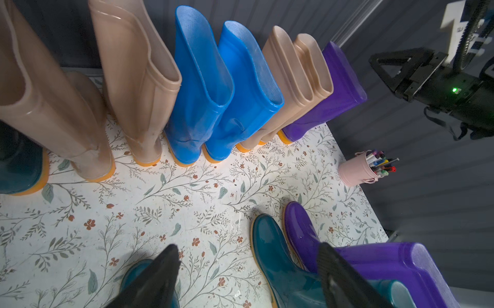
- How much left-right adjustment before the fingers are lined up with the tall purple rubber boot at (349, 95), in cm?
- Approximately 23.4 centimetres to the right.
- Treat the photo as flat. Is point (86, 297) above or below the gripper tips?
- In the photo, point (86, 297) is below the gripper tips.
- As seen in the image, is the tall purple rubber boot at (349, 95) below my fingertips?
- No.
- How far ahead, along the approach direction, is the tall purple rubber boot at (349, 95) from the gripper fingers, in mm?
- 347 millimetres.
